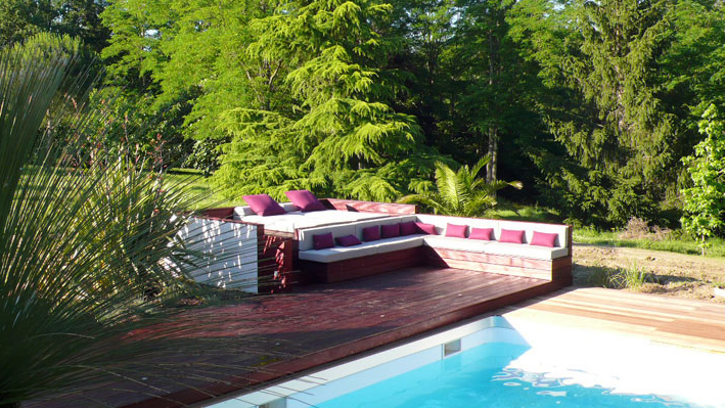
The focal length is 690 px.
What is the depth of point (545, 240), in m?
9.742
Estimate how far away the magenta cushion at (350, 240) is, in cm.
962.5
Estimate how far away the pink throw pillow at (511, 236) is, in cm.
1009.4
